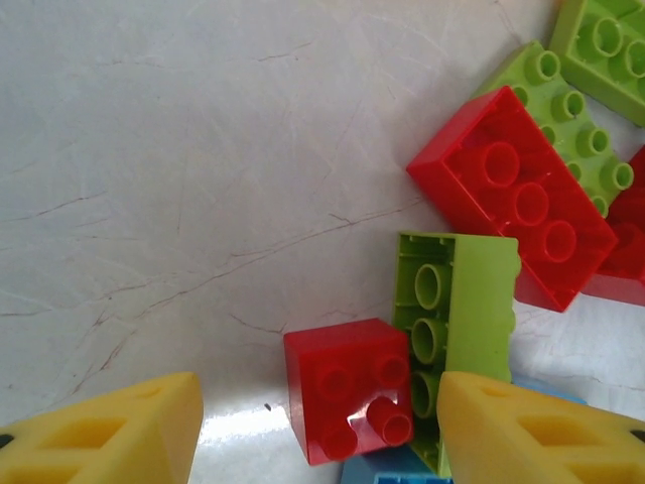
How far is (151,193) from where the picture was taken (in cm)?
10.7

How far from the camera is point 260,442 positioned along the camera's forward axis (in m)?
0.119

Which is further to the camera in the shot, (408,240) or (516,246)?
(408,240)

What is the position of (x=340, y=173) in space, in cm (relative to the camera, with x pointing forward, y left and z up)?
(12.2, -0.7, 2.1)

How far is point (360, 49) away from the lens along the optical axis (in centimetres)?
12.1

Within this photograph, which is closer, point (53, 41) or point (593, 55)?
point (53, 41)

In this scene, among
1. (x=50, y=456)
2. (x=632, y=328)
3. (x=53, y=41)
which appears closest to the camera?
(x=50, y=456)

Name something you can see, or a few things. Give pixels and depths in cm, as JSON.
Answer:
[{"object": "table", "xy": [202, 151], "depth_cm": 11.0}, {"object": "green brick", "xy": [459, 323], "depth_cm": 10.1}, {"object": "small red brick", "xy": [348, 388], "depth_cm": 10.6}]

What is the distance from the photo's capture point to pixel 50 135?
9.9 cm

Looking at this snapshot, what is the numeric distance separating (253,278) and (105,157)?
51 mm

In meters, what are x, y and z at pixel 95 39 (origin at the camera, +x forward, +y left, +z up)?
(0.101, 0.057, 0.052)

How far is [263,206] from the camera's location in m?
0.116

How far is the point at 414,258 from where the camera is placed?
0.125 meters

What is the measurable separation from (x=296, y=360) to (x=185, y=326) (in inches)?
1.31

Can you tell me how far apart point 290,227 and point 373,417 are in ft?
0.191

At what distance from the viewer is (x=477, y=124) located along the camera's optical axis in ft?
0.374

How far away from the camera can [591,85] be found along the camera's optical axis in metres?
0.138

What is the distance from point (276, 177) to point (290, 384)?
0.201 ft
